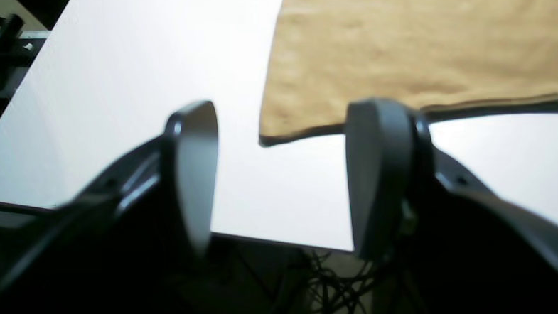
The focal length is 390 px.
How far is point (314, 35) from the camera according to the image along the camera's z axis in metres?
0.279

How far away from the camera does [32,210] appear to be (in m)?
0.276

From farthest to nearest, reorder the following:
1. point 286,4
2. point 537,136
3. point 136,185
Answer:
point 286,4 → point 537,136 → point 136,185

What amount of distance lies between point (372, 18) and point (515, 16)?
0.306 ft

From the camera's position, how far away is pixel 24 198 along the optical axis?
0.278m

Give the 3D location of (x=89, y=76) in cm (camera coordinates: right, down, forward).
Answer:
(-15.6, -6.6, 32.0)

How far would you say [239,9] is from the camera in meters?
0.314

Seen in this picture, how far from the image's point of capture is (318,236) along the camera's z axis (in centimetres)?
21.5

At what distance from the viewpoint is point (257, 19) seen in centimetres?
30.2

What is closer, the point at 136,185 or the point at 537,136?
the point at 136,185

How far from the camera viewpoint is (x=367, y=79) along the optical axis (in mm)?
250

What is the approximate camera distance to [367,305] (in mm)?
812

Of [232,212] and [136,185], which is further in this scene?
[232,212]

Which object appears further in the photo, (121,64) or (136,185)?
(121,64)

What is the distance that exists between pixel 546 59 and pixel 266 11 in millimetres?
198

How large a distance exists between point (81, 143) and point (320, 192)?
184mm

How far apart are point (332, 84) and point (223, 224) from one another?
115 mm

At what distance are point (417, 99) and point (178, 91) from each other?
0.557ft

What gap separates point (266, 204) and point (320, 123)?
6.1 cm

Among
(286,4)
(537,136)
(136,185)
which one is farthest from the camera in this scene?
(286,4)

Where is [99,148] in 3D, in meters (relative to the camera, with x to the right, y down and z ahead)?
(-0.130, -0.006, 0.284)

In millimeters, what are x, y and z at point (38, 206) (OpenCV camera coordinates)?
(-167, 34, 273)

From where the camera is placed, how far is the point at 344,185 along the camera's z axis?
22.4cm
